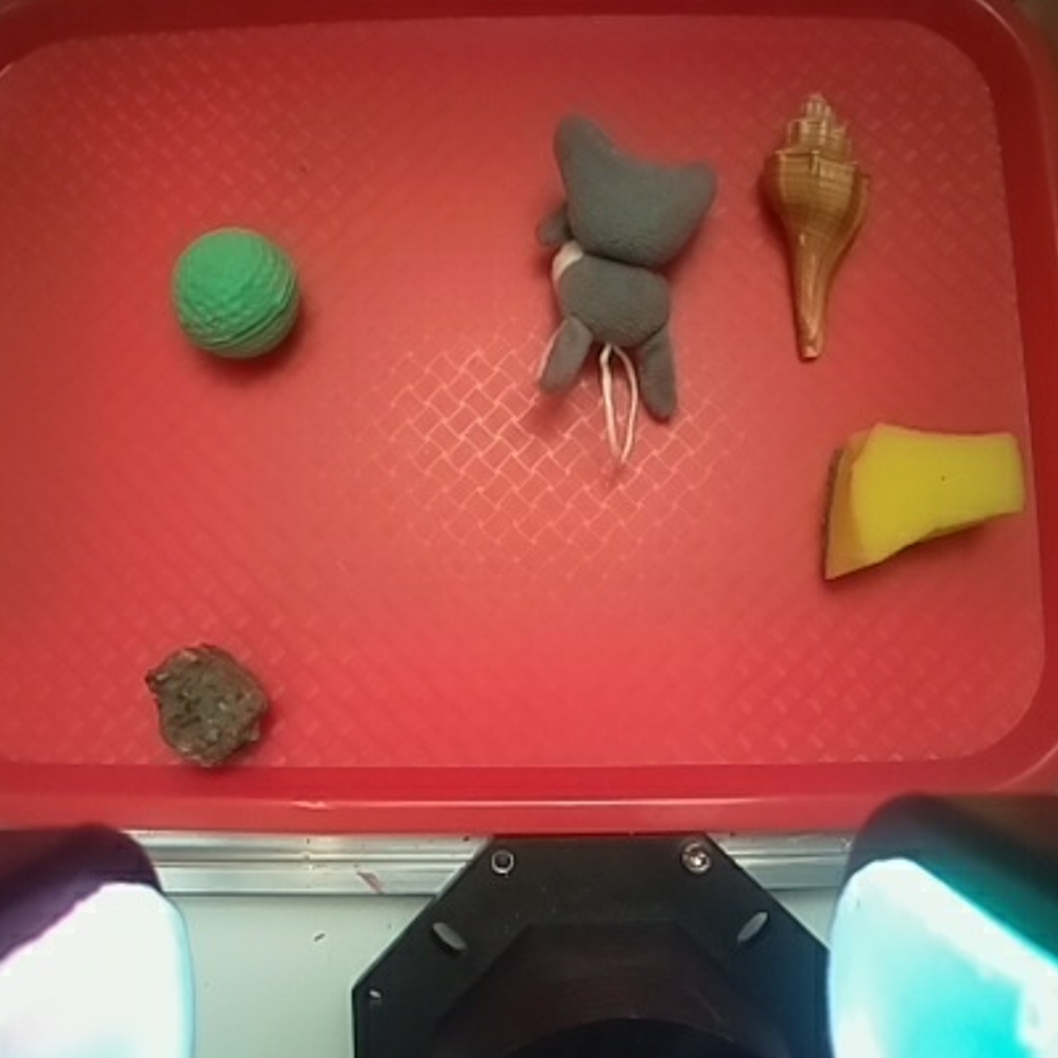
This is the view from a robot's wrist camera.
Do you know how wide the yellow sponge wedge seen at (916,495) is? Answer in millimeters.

39 millimeters

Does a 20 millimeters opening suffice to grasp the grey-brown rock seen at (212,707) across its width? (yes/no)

no

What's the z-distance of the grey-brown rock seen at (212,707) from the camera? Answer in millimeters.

279 millimeters

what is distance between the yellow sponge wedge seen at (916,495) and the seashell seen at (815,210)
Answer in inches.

4.1 inches

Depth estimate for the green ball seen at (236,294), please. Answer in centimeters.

28.5 centimeters

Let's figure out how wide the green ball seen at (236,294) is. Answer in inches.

1.6 inches

